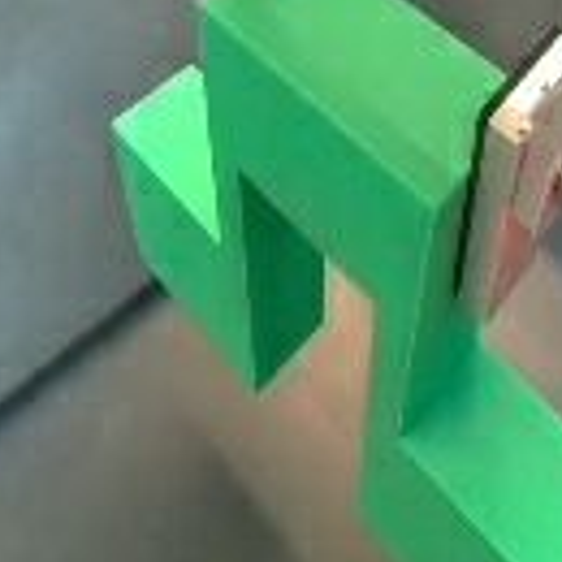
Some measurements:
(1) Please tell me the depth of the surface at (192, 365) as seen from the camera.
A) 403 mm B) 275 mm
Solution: B
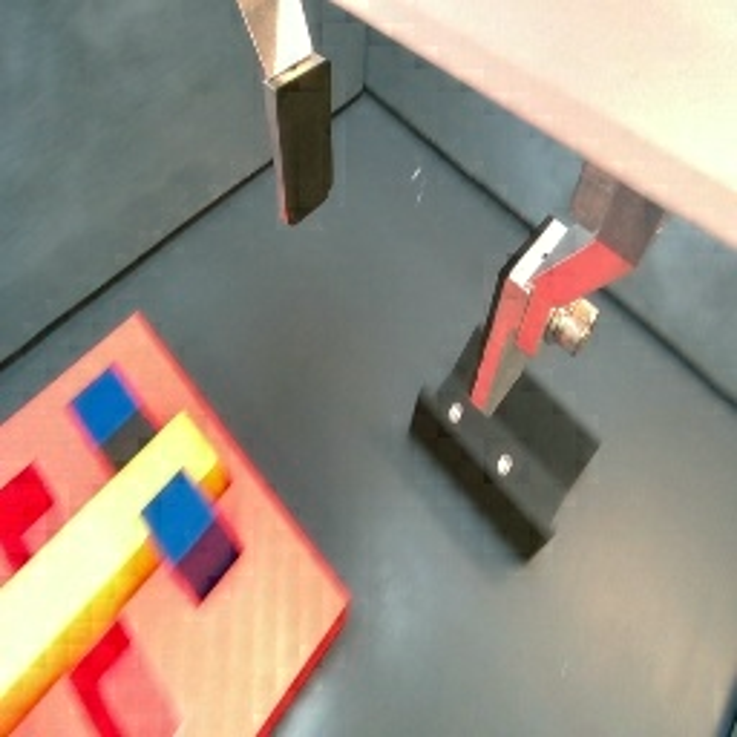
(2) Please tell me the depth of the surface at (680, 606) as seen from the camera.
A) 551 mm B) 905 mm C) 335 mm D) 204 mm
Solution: C
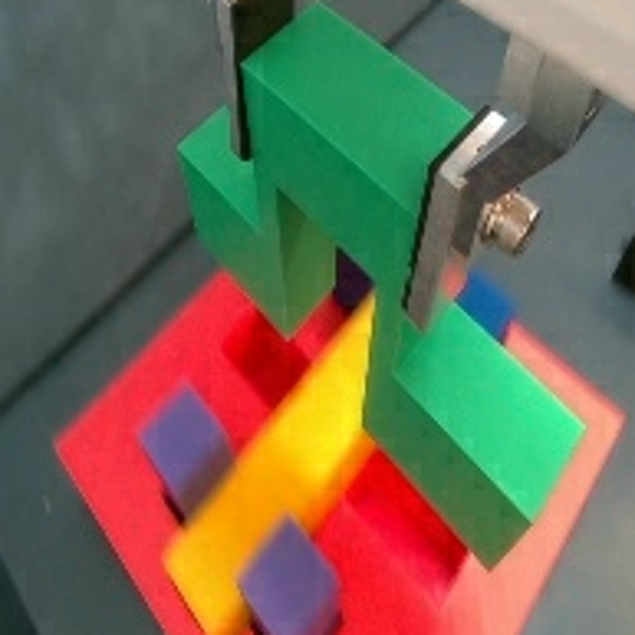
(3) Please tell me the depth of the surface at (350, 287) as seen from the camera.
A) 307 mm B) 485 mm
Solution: A
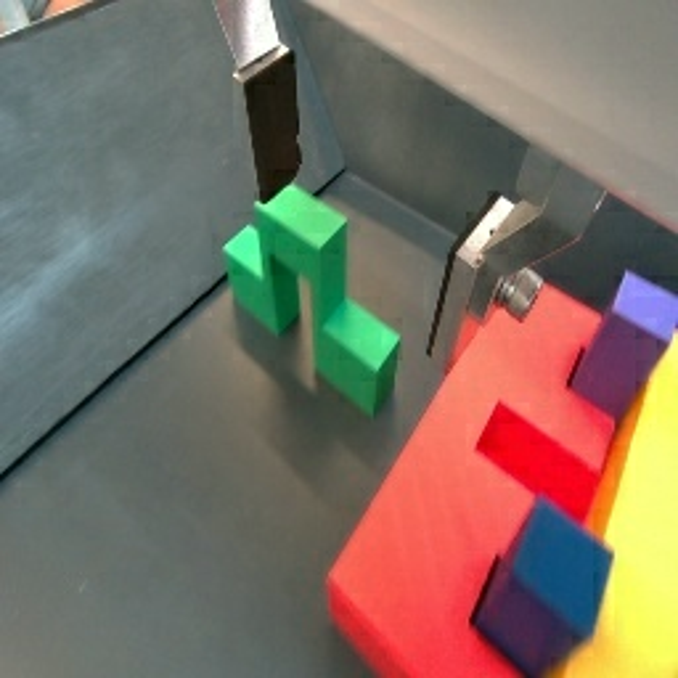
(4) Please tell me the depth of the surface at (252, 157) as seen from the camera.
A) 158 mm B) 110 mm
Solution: A
